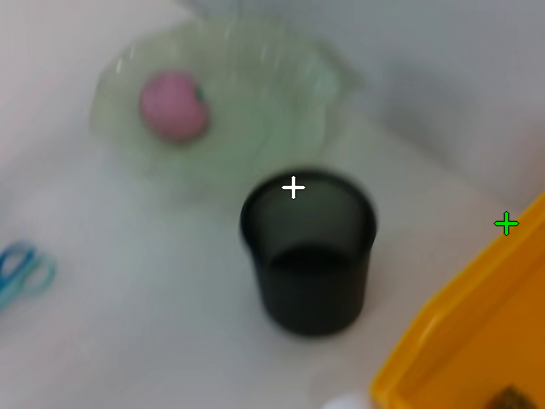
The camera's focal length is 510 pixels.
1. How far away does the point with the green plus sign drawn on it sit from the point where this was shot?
~16.5 in
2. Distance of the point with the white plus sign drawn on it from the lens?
~13.4 in
